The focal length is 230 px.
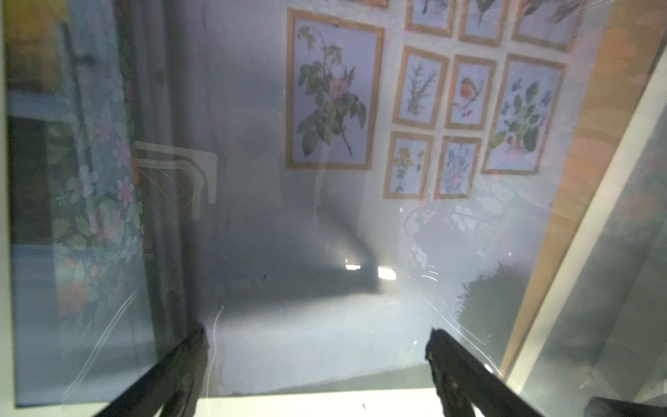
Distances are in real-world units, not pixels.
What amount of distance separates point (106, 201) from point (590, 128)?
7.67 inches

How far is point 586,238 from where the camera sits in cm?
13.0

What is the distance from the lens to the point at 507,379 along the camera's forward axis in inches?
5.91

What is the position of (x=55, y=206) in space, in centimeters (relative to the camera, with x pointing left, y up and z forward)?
(7.5, 0.1, 6.5)

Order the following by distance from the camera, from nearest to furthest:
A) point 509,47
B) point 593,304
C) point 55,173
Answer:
1. point 55,173
2. point 509,47
3. point 593,304

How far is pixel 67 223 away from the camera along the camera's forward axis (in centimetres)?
6.7

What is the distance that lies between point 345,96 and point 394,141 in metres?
0.024

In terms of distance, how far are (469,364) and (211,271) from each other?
8.9cm

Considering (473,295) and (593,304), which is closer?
(473,295)

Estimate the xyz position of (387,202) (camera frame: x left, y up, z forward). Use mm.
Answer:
(-26, 3, 92)

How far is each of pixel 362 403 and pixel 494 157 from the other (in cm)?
12.9

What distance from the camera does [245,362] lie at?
0.096 meters

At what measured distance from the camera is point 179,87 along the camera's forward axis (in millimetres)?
65

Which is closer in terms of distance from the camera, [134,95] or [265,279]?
[134,95]

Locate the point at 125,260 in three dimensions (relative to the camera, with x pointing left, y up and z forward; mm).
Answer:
(63, -15, 74)

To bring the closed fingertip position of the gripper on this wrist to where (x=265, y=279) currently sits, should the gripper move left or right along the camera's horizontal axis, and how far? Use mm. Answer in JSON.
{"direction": "left", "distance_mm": 20}

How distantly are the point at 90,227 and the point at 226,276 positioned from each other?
0.136 ft

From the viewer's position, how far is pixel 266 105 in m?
0.072

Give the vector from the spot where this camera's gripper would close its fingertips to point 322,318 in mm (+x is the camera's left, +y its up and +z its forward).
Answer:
(-1, 8, 5)

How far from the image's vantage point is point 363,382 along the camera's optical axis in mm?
117

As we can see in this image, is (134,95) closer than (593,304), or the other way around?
(134,95)

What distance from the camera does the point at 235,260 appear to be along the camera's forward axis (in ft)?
0.271

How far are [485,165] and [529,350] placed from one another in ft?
0.423

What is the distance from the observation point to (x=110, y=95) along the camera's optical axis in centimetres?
6.2

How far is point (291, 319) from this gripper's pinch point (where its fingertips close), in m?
0.015

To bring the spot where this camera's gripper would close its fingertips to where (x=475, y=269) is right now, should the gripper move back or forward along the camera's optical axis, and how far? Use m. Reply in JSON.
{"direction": "forward", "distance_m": 0.020}

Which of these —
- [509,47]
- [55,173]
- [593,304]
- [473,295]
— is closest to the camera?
[55,173]
